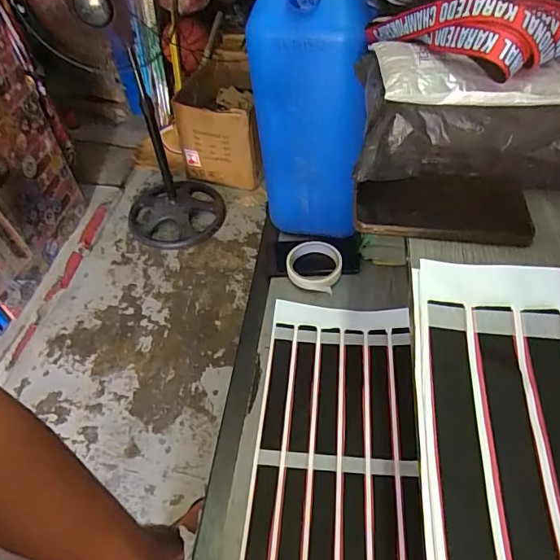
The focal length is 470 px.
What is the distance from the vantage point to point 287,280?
0.777 meters

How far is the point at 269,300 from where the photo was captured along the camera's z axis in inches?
29.28

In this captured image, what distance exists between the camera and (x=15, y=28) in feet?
5.285

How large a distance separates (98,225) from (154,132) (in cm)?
47.4

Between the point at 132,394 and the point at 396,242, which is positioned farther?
the point at 132,394

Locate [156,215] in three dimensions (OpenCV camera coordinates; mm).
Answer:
(-539, -286, 2078)

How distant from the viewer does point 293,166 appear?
71.7cm

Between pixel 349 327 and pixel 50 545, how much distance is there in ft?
1.500

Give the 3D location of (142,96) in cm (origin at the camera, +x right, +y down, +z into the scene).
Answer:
(-51.9, -70.0, 178.7)

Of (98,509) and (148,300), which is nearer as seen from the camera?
(98,509)

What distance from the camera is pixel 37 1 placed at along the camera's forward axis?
1522 millimetres

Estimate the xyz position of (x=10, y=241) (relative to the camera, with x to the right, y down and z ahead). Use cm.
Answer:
(-87.8, -12.8, 157.0)

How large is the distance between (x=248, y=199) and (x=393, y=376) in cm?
160.8

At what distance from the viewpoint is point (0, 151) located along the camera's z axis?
1.576 metres

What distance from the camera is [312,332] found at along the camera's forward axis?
707mm

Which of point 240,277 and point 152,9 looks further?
point 152,9

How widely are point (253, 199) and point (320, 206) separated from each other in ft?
4.680

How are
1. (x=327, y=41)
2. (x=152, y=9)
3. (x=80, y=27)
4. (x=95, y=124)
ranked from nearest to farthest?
(x=327, y=41) → (x=80, y=27) → (x=152, y=9) → (x=95, y=124)

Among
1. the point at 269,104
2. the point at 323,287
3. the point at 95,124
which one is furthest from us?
the point at 95,124

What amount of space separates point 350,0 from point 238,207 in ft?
5.145

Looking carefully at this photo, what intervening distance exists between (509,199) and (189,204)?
69.39 inches

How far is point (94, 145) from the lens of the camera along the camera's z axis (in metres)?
2.481

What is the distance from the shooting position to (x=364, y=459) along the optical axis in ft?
1.912
